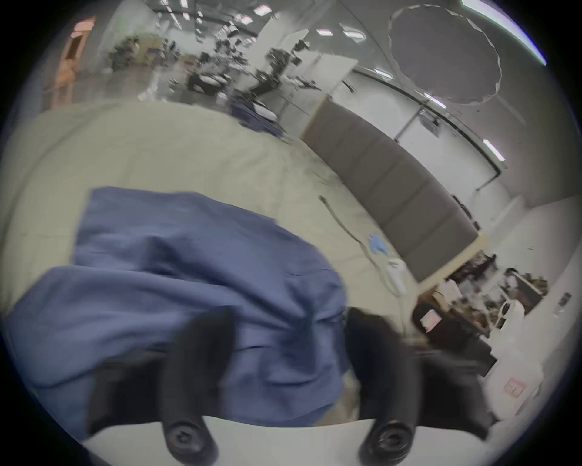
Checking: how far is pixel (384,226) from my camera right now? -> Approximately 73.2 cm.
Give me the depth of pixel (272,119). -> Somewhere near 216.0 cm.
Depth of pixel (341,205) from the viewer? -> 64.8 cm.
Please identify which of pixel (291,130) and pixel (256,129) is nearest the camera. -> Pixel (256,129), by the look of it.
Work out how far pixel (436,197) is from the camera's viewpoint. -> Pixel (436,197) sits about 54.5 cm away.
